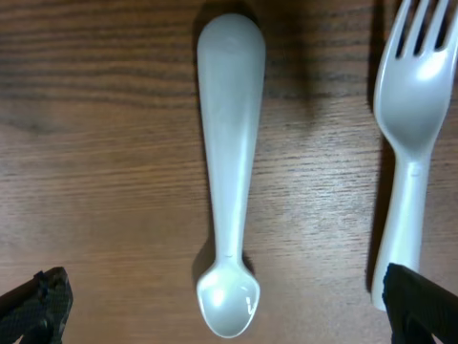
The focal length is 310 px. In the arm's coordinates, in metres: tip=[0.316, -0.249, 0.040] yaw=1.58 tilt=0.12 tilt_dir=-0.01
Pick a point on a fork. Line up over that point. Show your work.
Fork: at (413, 90)
Where the gripper would land: (219, 201)
Error right in the image ≈ 0.066 m
Error up in the image ≈ 0.048 m
Image right, in the arm's axes = (cos(yaw), sin(yaw)) = (cos(1.58), sin(1.58)) = (-0.009, 1.000)
Image up, in the arm's axes = (-sin(yaw), cos(yaw)) = (-1.000, -0.009)
Move = error right × image right + error up × image up = 0.066 × (-0.009, 1.000) + 0.048 × (-1.000, -0.009) = (-0.049, 0.066) m
Target = tip + move = (0.316, -0.249) + (-0.049, 0.066) = (0.267, -0.183) m
Length of the move = √((-0.049)² + 0.066²) = 0.082 m
Lined up to begin with (within 0.02 m)? 0.082 ≥ 0.02, so no
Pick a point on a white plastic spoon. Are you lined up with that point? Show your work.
White plastic spoon: at (231, 41)
Where the gripper would land: (219, 201)
Error right in the image ≈ 0.004 m
Error up in the image ≈ 0.063 m
Image right, in the arm's axes = (cos(yaw), sin(yaw)) = (cos(1.58), sin(1.58)) = (-0.009, 1.000)
Image up, in the arm's axes = (-sin(yaw), cos(yaw)) = (-1.000, -0.009)
Move = error right × image right + error up × image up = 0.004 × (-0.009, 1.000) + 0.063 × (-1.000, -0.009) = (-0.063, 0.003) m
Target = tip + move = (0.316, -0.249) + (-0.063, 0.003) = (0.253, -0.246) m
Length of the move = √((-0.063)² + 0.003²) = 0.063 m
Lined up (within 0.02 m)? 0.063 ≥ 0.02, so no
